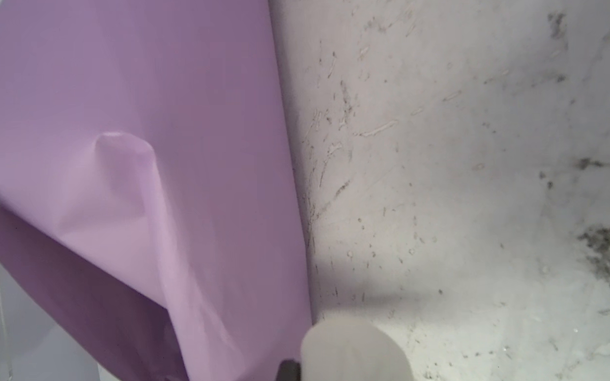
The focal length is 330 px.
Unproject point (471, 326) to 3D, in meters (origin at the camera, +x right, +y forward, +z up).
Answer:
(0.067, 0.137, -0.051)

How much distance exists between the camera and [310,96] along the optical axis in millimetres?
182

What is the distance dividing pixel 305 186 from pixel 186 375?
0.11 m

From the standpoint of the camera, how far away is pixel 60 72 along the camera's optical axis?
0.12 meters

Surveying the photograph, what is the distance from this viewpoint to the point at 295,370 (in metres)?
0.09

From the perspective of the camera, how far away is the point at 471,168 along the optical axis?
5.14 inches

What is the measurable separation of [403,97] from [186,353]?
0.14 meters

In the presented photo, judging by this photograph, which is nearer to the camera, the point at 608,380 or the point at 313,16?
the point at 608,380

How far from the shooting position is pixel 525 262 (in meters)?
0.12

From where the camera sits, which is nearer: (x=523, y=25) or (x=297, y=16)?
(x=523, y=25)

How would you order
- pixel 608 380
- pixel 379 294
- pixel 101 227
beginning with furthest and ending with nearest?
1. pixel 379 294
2. pixel 101 227
3. pixel 608 380

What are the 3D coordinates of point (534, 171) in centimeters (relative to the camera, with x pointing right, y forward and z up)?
(7.9, 11.7, 0.6)

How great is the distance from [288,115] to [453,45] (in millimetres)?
95

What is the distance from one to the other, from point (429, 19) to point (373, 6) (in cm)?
2.8

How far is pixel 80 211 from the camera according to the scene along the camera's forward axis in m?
0.13

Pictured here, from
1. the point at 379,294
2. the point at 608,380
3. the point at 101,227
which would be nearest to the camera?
the point at 608,380

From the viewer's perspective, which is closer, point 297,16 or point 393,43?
point 393,43

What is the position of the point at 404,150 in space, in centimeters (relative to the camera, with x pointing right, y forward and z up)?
(4.4, 14.9, 1.7)

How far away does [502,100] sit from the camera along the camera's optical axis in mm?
121

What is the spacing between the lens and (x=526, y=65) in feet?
0.38

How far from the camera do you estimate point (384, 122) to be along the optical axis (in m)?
0.15

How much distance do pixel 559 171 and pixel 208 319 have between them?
5.68 inches

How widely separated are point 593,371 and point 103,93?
193mm
